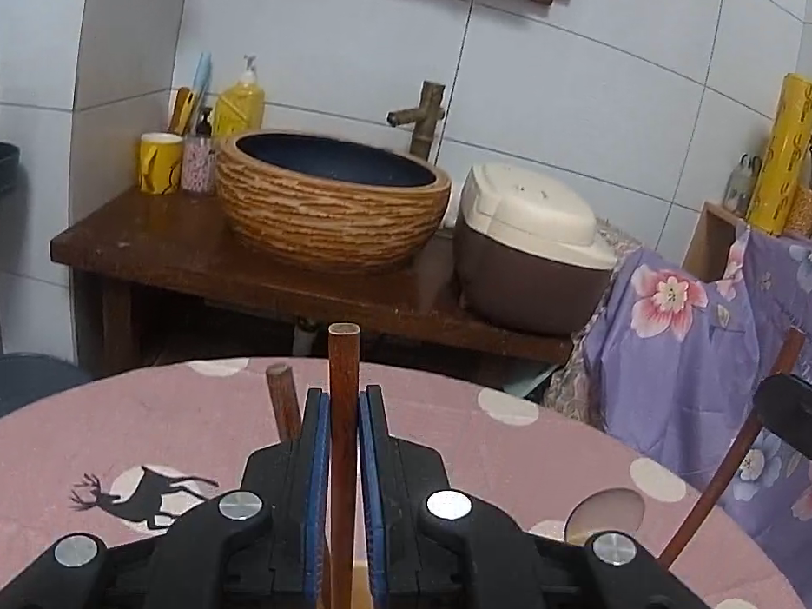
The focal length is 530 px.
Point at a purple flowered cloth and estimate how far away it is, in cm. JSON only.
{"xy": [771, 340], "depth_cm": 76.8}
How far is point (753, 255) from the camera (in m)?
0.873
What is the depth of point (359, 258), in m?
0.759
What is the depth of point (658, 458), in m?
0.679
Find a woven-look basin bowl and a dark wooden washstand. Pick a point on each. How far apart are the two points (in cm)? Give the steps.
Woven-look basin bowl: pixel (333, 195), depth ≈ 69.4 cm
Dark wooden washstand: pixel (257, 282), depth ≈ 71.5 cm
Offset in the image plane ≈ 15.4 cm
Depth offset = 71.5 - 69.4 = 2.1 cm
Straight-line distance = √(offset in the image plane² + depth offset²) = √(15.4² + 2.1²) = 15.5 cm
